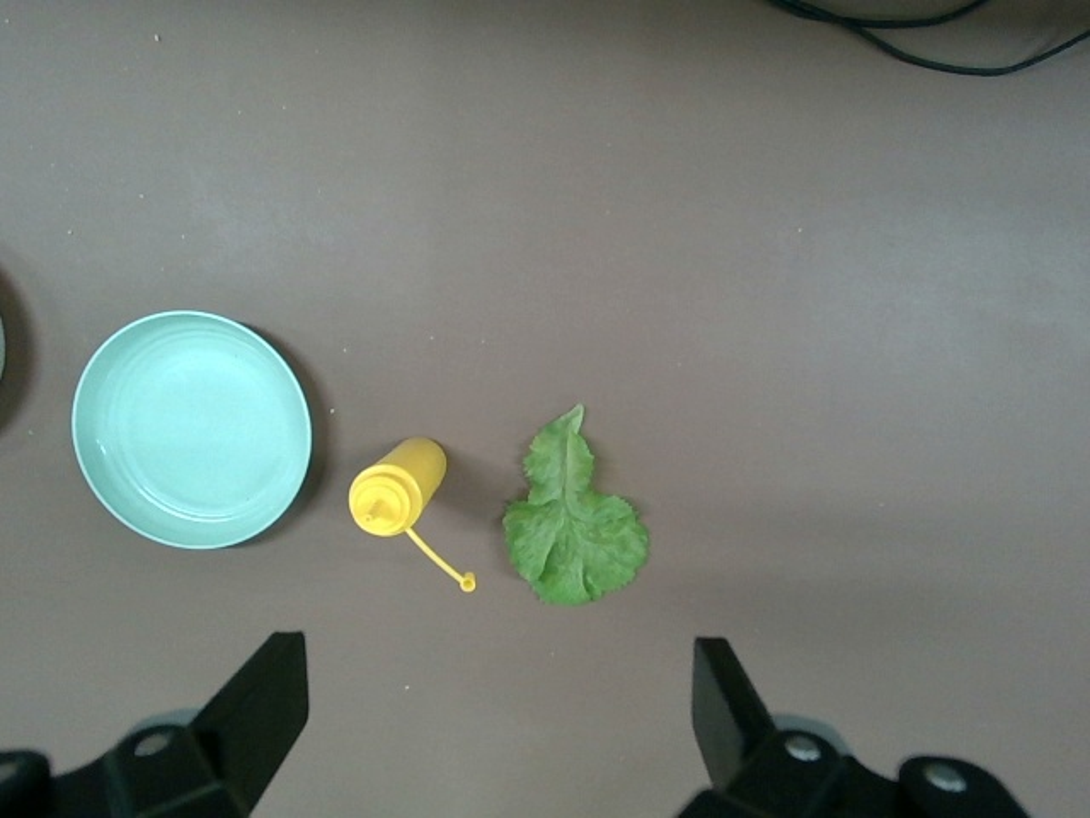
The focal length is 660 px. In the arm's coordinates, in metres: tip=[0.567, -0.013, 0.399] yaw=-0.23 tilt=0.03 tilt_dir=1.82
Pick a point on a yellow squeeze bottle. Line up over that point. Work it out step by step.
Yellow squeeze bottle: pixel (392, 493)
Going straight down, the gripper lands at: (539, 443)
Gap right in the image ≈ -0.089 m
Gap up in the image ≈ -0.013 m
Image right, in the arm's axes = (cos(yaw), sin(yaw)) = (cos(-0.23), sin(-0.23)) = (0.974, -0.228)
Image up, in the arm's axes = (-sin(yaw), cos(yaw)) = (0.228, 0.974)
Move = gap right · image right + gap up · image up = -0.089 · (0.974, -0.228) + (-0.013) · (0.228, 0.974) = (-0.090, 0.008) m
Target = tip + move = (0.567, -0.013) + (-0.090, 0.008) = (0.477, -0.005) m
Distance to move = √((-0.090)² + 0.008²) = 0.090 m
Already lined up (within 0.02 m)? 0.090 ≥ 0.02, so no
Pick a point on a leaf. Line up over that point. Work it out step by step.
Leaf: pixel (576, 541)
Going straight down, the gripper lands at: (539, 443)
Gap right in the image ≈ 0.031 m
Gap up in the image ≈ -0.084 m
Image right, in the arm's axes = (cos(yaw), sin(yaw)) = (cos(-0.23), sin(-0.23)) = (0.974, -0.228)
Image up, in the arm's axes = (-sin(yaw), cos(yaw)) = (0.228, 0.974)
Move = gap right · image right + gap up · image up = 0.031 · (0.974, -0.228) + (-0.084) · (0.228, 0.974) = (0.011, -0.089) m
Target = tip + move = (0.567, -0.013) + (0.011, -0.089) = (0.578, -0.102) m
Distance to move = √(0.011² + (-0.089)²) = 0.090 m
Already lined up (within 0.02 m)? 0.090 ≥ 0.02, so no
